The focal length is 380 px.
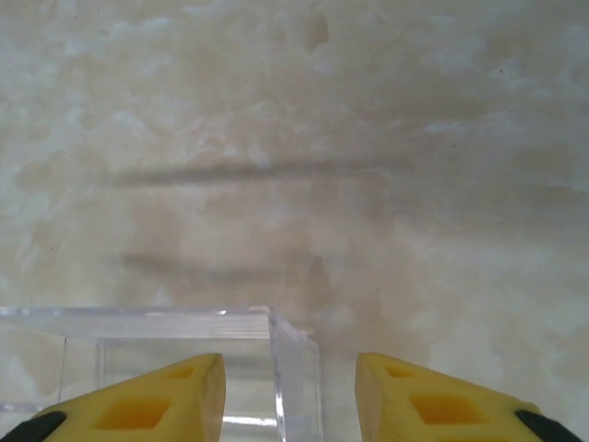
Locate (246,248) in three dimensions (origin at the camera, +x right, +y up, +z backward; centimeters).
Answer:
(-2.2, -1.2, -17.4)

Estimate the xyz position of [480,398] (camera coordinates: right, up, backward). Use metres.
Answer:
(0.033, -0.031, -0.067)

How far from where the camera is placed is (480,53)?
163mm

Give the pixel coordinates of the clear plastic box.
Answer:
[123, 324]

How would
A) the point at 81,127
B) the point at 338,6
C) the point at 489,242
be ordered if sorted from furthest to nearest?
the point at 81,127 → the point at 338,6 → the point at 489,242

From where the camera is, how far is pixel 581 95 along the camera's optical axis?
0.154 metres

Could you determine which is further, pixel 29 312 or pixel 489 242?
pixel 29 312

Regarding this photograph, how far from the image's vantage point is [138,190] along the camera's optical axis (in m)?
0.188

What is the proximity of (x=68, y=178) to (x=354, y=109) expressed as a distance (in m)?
0.150

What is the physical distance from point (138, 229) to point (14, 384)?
10.5cm

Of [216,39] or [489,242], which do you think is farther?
[216,39]

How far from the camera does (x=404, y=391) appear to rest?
7.0 centimetres

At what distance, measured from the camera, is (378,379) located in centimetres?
7.4

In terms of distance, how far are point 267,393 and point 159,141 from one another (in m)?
0.130

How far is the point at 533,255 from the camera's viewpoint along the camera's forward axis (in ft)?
0.496

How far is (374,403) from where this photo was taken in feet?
0.247

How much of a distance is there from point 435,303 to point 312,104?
0.102 meters

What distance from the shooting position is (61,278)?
192 millimetres
